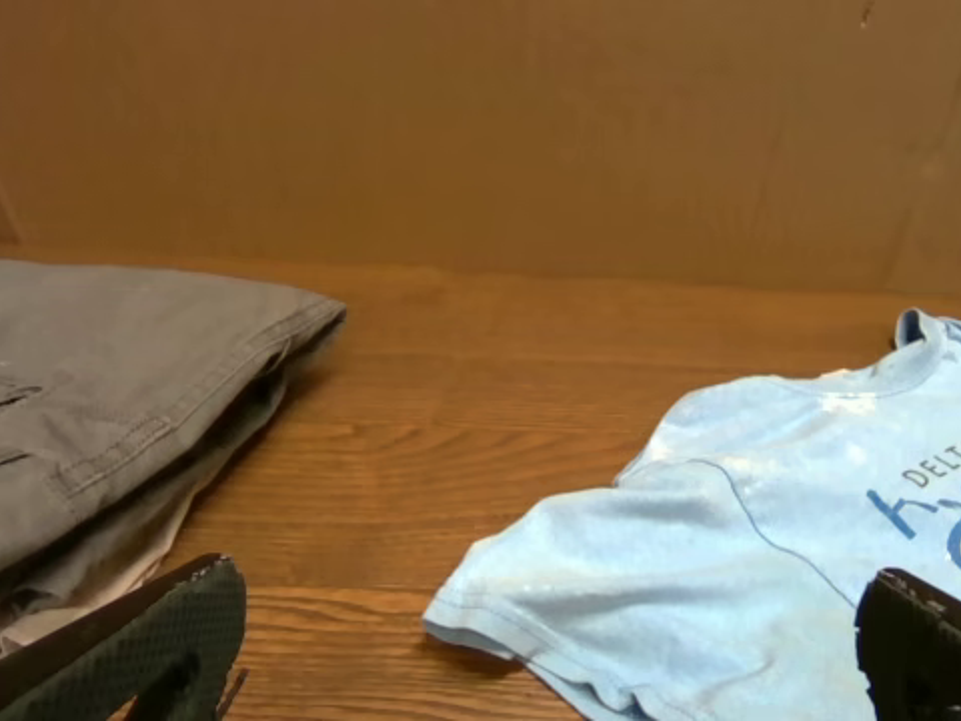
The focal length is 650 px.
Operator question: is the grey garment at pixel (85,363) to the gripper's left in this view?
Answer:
Yes
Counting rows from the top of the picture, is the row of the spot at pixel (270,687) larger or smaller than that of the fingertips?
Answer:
Larger
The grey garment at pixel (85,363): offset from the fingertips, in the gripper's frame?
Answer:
0.226 meters to the left; 0.063 meters down; 0.204 meters forward
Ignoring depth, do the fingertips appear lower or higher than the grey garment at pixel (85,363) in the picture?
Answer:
Lower
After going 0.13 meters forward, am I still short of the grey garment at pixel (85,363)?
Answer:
Yes
